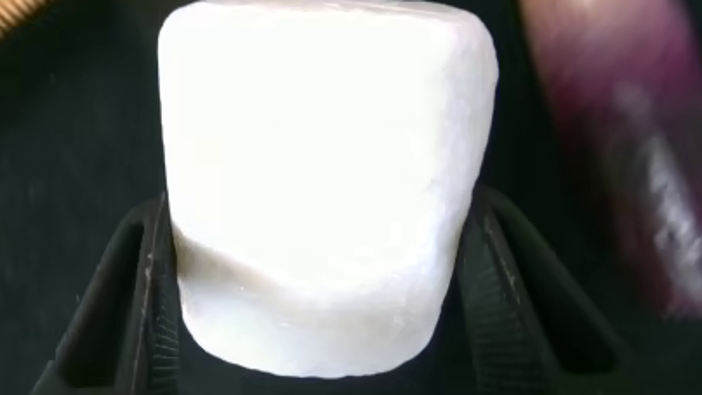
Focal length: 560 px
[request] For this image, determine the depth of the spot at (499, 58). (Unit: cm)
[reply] approximately 19.3 cm
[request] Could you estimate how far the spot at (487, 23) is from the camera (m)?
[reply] approximately 0.189 m
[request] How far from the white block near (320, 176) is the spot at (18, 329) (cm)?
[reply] approximately 17.6 cm
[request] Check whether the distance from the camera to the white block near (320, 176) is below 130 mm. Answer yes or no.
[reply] yes
